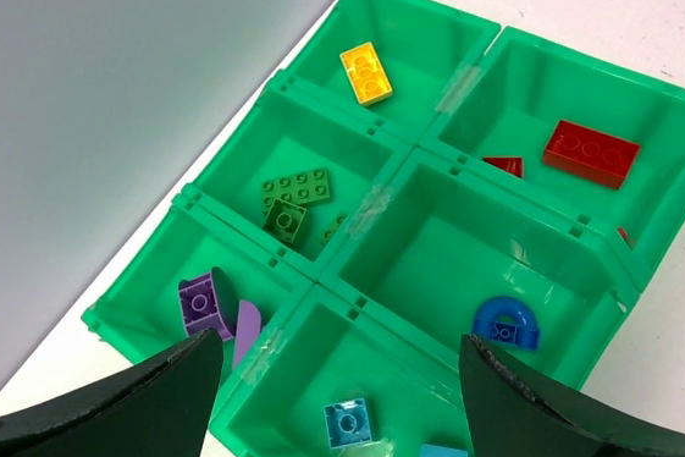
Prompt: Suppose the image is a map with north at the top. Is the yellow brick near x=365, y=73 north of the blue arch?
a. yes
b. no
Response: a

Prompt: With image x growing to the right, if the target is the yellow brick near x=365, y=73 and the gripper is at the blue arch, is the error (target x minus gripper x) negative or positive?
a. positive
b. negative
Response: b

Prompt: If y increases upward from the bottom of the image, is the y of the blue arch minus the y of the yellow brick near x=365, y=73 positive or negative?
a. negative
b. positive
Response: a

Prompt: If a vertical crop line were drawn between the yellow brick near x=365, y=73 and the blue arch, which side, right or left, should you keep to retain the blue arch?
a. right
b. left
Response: a

